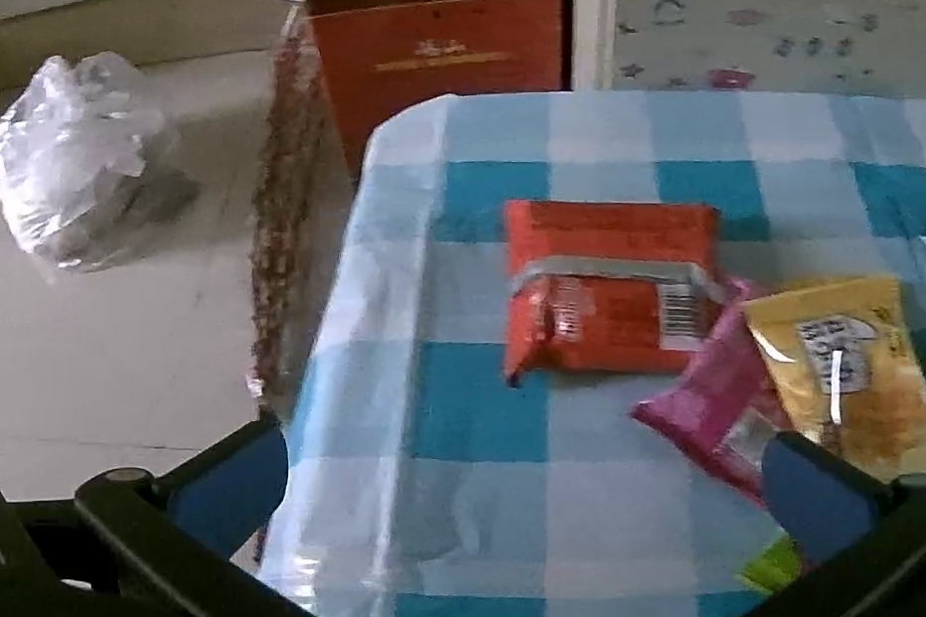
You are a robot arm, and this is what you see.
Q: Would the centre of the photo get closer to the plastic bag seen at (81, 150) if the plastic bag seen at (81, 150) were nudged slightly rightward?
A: Yes
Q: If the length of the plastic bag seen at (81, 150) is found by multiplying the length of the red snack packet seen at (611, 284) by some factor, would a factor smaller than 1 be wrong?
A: Yes
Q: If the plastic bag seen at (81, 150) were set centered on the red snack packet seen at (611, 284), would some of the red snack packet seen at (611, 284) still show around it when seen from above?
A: No
